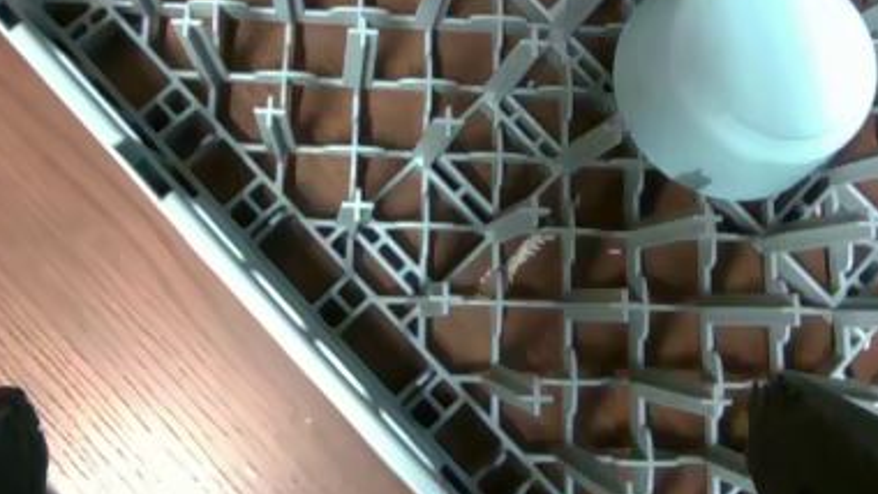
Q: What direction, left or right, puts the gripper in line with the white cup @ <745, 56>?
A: Right.
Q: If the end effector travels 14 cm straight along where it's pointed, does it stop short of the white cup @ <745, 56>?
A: Yes.
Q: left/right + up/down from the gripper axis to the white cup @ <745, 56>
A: Right 16.0 cm and down 3.2 cm.
